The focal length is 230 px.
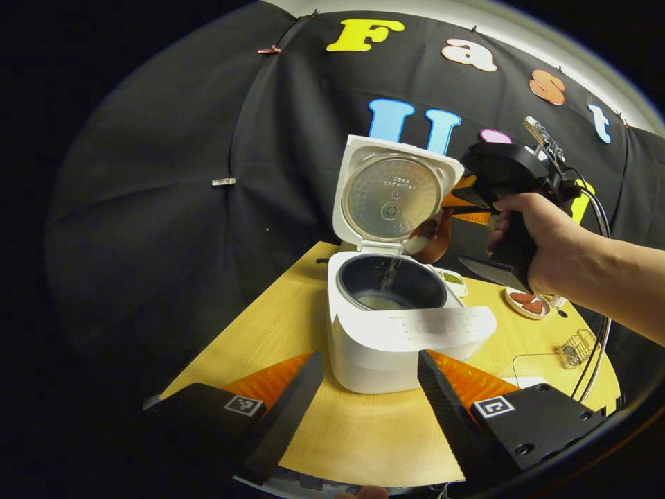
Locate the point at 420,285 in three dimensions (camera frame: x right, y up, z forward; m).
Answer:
(0.184, -0.086, 0.437)

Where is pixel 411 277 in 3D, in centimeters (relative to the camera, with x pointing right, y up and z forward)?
(16.9, -6.9, 45.4)

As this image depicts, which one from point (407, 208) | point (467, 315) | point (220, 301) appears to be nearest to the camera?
point (467, 315)

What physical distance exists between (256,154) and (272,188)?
176 millimetres

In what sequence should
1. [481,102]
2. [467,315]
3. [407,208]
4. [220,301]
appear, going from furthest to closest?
1. [220,301]
2. [481,102]
3. [407,208]
4. [467,315]

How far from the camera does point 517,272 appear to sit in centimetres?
12.6

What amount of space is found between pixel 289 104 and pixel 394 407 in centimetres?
103.7

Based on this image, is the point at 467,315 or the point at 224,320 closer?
the point at 467,315

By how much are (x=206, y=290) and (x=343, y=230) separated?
28.39 inches

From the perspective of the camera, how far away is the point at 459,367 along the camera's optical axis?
0.10 meters

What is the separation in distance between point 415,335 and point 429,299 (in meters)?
0.20

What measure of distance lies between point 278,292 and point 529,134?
1.06m

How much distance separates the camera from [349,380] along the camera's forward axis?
0.861 feet

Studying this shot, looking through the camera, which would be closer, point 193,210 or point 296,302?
point 296,302

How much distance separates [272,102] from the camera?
66.7 cm

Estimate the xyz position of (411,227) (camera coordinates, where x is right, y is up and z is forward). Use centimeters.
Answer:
(16.9, 5.4, 45.0)

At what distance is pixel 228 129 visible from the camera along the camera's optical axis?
26.07 inches

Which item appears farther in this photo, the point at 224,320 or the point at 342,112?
the point at 224,320

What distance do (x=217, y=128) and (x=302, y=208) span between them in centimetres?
50.3

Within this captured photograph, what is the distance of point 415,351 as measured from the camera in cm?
20.4

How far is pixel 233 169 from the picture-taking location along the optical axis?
76.5cm

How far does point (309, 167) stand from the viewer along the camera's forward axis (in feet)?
2.51

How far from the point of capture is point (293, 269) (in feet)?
2.18
